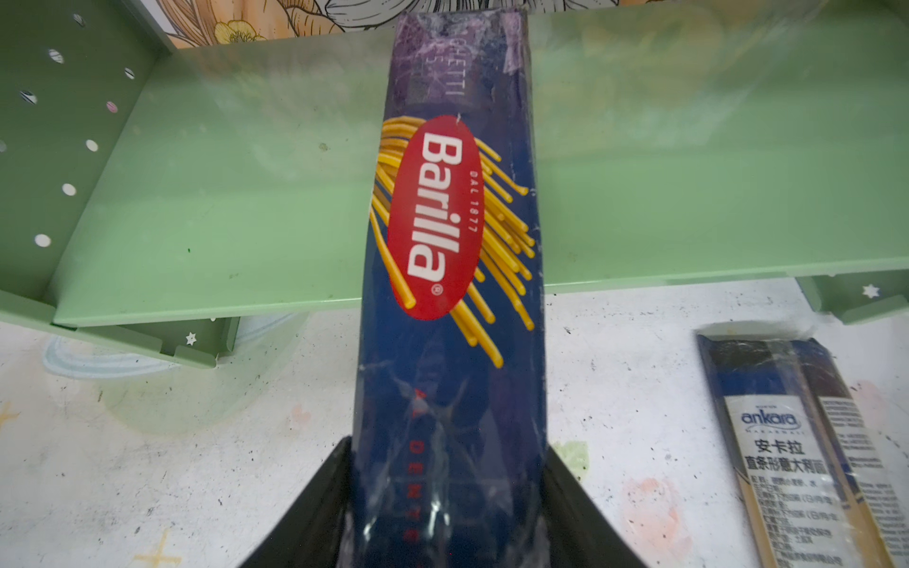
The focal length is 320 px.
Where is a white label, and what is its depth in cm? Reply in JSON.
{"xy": [806, 525], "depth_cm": 18.4}
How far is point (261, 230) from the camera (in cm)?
16.7
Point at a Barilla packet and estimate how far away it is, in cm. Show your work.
Pixel: (440, 292)
Opposite edges: (363, 289), (543, 287)
Size in pixels = √((543 - 363)² + (289 - 287)²) = 180 px
Real size ≈ 5.0 cm
Depth = focal length · real size / size in pixels = 320 · 5.0 / 180 = 8.9 cm
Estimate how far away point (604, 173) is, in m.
0.163
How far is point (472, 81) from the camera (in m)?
0.116
